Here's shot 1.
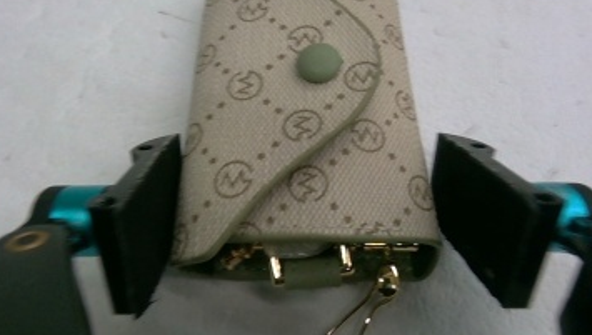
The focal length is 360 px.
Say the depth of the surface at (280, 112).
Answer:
Roughly 8.0 centimeters.
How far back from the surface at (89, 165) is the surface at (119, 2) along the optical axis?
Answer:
Roughly 3.0 centimeters.
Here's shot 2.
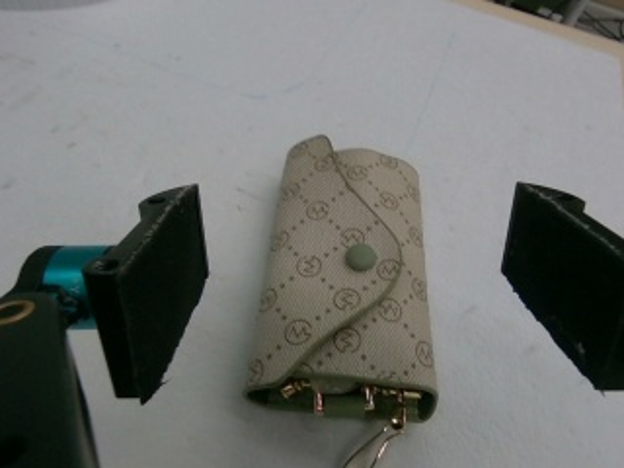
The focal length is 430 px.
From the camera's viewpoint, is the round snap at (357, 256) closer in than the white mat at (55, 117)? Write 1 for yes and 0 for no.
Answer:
1
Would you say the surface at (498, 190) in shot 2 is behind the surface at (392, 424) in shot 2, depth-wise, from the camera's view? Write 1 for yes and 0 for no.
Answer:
1
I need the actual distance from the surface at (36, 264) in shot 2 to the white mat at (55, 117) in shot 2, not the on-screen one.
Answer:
Roughly 16.2 centimeters.
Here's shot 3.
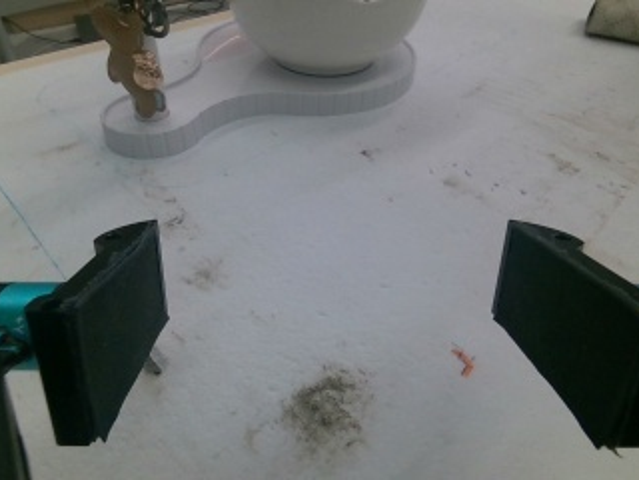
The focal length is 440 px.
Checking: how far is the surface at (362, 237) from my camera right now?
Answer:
Roughly 20.9 centimeters.
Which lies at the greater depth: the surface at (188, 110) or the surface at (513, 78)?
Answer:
The surface at (513, 78).
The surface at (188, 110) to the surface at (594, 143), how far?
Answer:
Roughly 26.0 centimeters.
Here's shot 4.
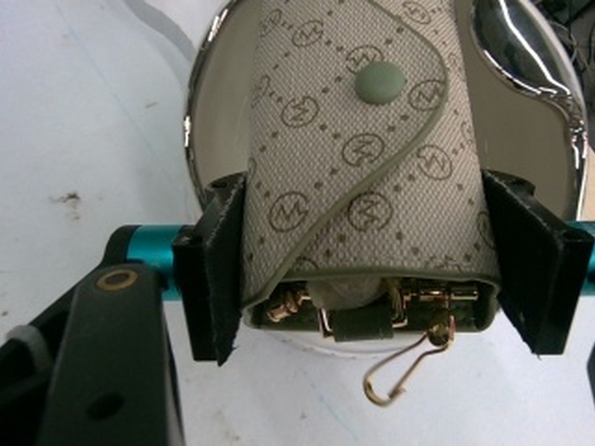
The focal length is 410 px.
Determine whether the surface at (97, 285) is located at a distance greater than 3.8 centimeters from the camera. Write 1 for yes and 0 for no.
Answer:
1
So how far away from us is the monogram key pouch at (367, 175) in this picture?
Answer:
Roughly 8.8 centimeters.
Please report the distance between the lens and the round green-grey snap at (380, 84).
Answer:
Roughly 9.3 centimeters.
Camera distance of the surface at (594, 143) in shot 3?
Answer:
Roughly 29.1 centimeters.
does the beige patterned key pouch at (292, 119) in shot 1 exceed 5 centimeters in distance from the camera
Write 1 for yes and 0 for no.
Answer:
1
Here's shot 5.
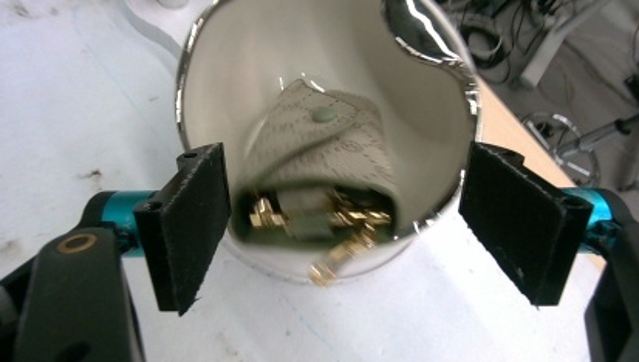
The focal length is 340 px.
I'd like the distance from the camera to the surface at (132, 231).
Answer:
Roughly 7.8 centimeters.
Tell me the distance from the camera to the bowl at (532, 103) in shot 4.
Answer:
Roughly 11.3 centimeters.
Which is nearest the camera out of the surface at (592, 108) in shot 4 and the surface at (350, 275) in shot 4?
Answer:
The surface at (350, 275) in shot 4.
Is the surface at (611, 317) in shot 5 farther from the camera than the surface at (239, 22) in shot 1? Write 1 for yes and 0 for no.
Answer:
0
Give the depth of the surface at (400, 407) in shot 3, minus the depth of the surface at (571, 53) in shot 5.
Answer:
-141.8 centimeters.
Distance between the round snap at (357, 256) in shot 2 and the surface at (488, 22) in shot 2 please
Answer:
Roughly 29.1 centimeters.
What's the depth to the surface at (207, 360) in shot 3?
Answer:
Roughly 15.4 centimeters.
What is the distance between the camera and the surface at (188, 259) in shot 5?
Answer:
Roughly 8.0 centimeters.
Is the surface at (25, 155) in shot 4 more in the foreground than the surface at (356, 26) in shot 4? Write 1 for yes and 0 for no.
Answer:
0
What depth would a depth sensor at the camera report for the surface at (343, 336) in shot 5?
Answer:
Roughly 19.4 centimeters.
